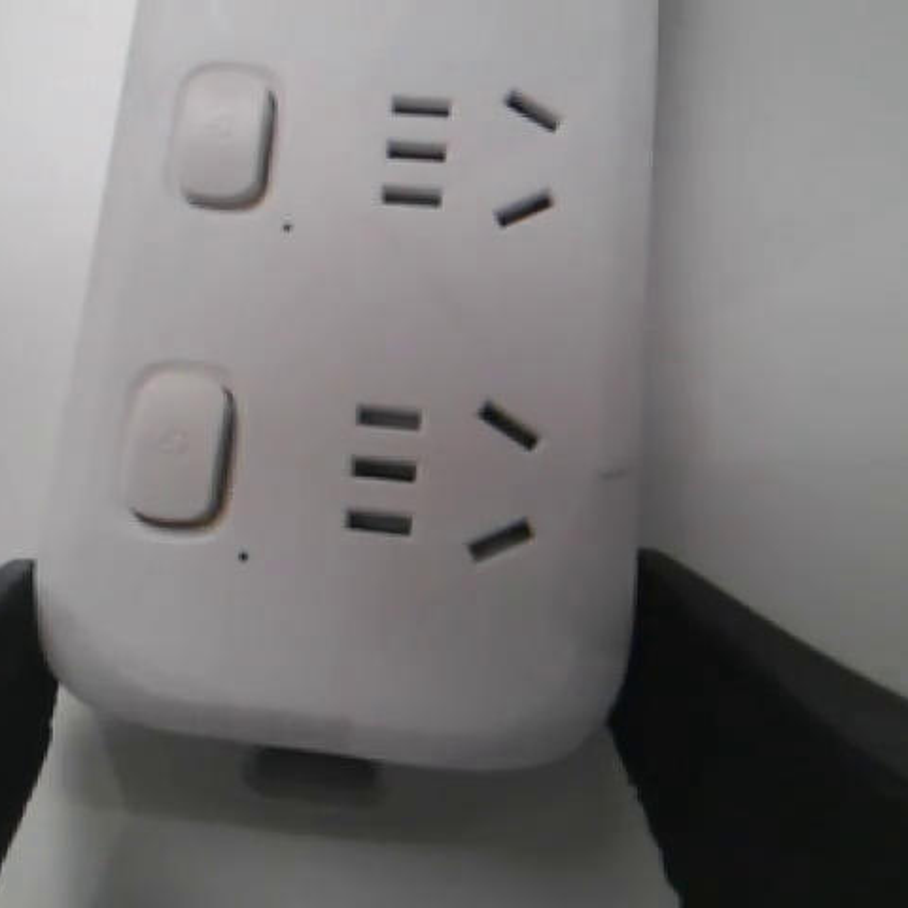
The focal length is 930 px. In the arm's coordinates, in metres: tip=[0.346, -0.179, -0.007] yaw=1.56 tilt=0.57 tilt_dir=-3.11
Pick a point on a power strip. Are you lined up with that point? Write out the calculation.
Power strip: pixel (345, 509)
Where the gripper would land: (334, 660)
Error right in the picture ≈ 0.001 m
Error up in the picture ≈ 0.017 m
Picture right, in the arm's axes = (cos(yaw), sin(yaw)) = (cos(1.56), sin(1.56)) = (0.011, 1.000)
Picture up, in the arm's axes = (-sin(yaw), cos(yaw)) = (-1.000, 0.011)
Move = error right * picture right + error up * picture up = 0.001 * (0.011, 1.000) + 0.017 * (-1.000, 0.011) = (-0.017, 0.001) m
Target = tip + move = (0.346, -0.179) + (-0.017, 0.001) = (0.329, -0.178) m
Length of the move = sqrt((-0.017)^2 + 0.001^2) = 0.017 m
Lined up (within 0.02 m)? 0.017 < 0.02, so yes
